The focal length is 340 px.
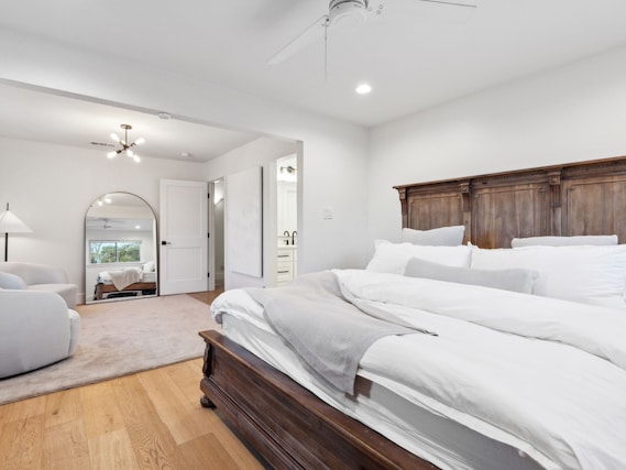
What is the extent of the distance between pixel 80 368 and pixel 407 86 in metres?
3.73

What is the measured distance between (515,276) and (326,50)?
2009mm

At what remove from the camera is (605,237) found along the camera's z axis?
6.97ft

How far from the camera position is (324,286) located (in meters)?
2.23

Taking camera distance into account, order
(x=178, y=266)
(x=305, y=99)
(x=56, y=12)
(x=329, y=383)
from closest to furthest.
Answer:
(x=329, y=383) < (x=56, y=12) < (x=305, y=99) < (x=178, y=266)

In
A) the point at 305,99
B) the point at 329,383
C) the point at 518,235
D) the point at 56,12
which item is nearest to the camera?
the point at 329,383

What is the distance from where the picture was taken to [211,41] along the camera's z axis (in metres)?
2.40

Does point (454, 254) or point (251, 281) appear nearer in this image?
point (454, 254)

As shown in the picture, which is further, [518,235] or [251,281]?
[251,281]

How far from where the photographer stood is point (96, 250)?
540cm

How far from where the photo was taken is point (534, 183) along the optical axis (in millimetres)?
2772

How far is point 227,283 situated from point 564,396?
5.38 meters

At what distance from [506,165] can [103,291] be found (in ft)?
19.1

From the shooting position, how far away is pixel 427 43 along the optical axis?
2.43m

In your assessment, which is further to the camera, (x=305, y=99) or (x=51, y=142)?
(x=51, y=142)

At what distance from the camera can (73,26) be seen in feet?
7.24

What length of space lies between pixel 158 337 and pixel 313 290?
2.25 metres

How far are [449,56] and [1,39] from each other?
3142 millimetres

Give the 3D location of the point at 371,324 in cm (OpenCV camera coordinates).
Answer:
(24, 36, 136)

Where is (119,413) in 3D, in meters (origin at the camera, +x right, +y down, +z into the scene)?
(-1.22, 1.12, 2.09)

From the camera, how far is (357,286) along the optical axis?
2.20 metres

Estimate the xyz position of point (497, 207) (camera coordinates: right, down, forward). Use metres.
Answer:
(1.63, -0.24, 2.99)

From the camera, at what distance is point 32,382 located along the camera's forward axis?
2432 mm
